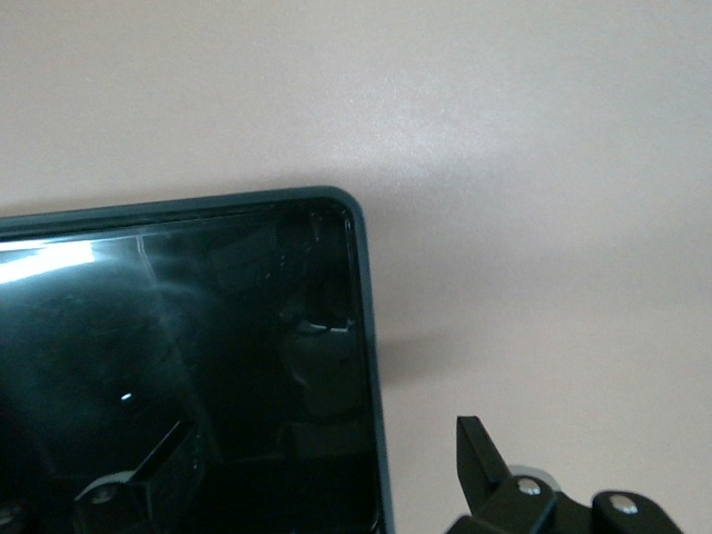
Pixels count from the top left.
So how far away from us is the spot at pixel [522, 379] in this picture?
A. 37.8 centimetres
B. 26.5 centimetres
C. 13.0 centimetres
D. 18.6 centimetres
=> B. 26.5 centimetres
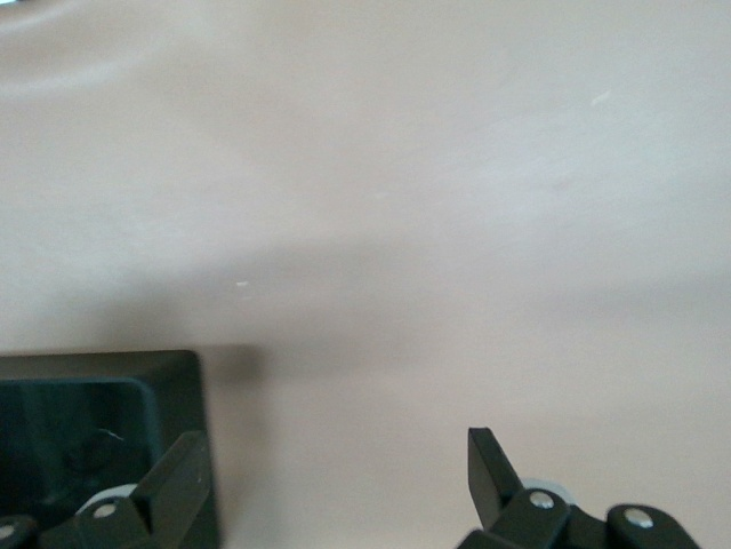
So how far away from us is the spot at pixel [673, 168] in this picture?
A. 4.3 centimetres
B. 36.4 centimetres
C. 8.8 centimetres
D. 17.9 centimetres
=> B. 36.4 centimetres
